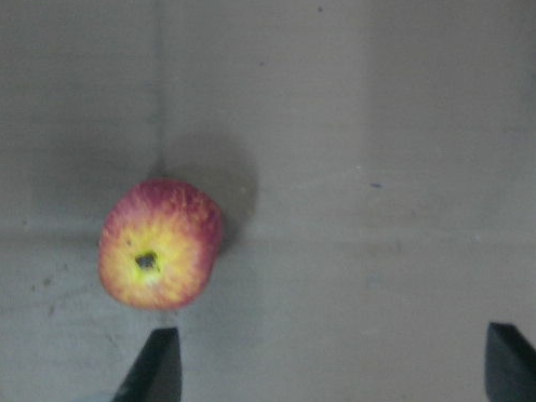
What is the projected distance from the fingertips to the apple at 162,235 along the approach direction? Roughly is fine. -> 0.10 m
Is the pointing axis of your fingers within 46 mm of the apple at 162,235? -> Nope
